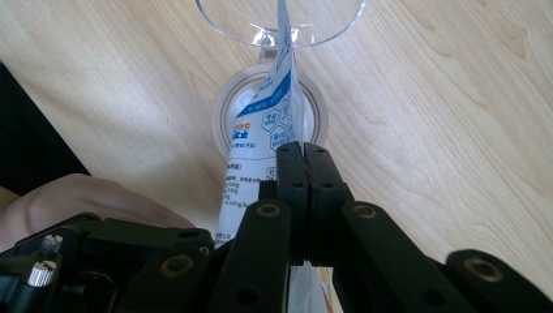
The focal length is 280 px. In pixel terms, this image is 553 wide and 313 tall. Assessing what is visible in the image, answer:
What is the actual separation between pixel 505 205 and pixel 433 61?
0.557 ft

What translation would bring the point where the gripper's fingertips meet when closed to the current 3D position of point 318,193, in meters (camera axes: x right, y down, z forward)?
(0.004, 0.004, -0.030)

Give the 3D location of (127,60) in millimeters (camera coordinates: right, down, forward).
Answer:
(-144, -92, 272)

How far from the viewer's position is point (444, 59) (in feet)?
0.94

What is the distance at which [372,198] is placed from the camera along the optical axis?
11.44 inches

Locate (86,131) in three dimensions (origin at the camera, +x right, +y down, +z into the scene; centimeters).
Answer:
(-18.4, -2.5, 27.4)

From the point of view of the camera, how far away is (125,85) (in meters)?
0.27

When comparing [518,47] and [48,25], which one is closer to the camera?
[48,25]

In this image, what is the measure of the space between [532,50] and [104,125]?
0.44 m

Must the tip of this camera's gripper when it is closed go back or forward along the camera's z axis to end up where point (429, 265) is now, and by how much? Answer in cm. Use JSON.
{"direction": "back", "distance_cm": 5.7}

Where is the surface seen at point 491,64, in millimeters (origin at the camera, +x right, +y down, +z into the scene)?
(220, -94, 288)

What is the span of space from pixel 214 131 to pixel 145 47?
0.15m

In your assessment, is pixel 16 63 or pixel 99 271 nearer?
pixel 99 271

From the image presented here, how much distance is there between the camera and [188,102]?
277mm

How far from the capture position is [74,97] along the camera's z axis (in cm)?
27.2

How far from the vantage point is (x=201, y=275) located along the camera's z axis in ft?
0.18

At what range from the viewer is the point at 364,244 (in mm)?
62

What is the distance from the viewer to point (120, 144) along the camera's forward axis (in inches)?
10.87

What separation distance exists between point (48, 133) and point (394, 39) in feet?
1.17

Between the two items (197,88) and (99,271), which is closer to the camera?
(99,271)

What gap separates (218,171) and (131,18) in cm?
16.9

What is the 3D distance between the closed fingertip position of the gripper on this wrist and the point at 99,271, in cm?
9.2

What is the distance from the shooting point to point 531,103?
292 mm

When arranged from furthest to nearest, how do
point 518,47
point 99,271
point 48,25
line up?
point 518,47 → point 48,25 → point 99,271

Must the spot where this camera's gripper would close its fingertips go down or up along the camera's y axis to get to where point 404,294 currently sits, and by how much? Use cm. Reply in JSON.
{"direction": "down", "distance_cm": 1.7}

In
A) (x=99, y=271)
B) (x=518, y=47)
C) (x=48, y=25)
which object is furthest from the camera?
(x=518, y=47)

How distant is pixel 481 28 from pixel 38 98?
0.44 metres
